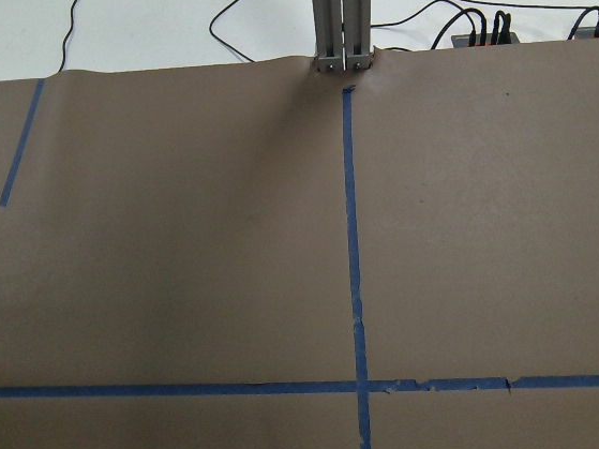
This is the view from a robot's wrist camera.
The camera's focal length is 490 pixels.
How much distance separates the camera from the spot at pixel (48, 201)?
a: 160.2 cm
b: 95.5 cm
c: 56.9 cm
c
From where this photo was taken, how far away is the spot at pixel (123, 194)?
a: 56.1 cm
b: 260.8 cm
c: 26.0 cm
d: 121.0 cm
a
What is the direct line distance between the spot at pixel (123, 194) and the spot at pixel (540, 93)?
a: 315.2 cm
b: 168.9 cm
c: 90.5 cm
d: 48.5 cm
d
From where this photo was taken, how far away is the spot at pixel (540, 93)?
a: 55.6 cm
b: 102.4 cm
a
depth from camera for the spot at pixel (289, 167)
a: 55.1 cm
b: 28.6 cm
a
What's the range from the camera to the spot at pixel (128, 188)?
a: 93.7 cm
b: 258.5 cm
c: 56.4 cm
d: 155.7 cm
c
Depth reading at the spot at pixel (215, 300)?
a: 49.1 cm
b: 21.7 cm
c: 32.7 cm
d: 14.5 cm
a
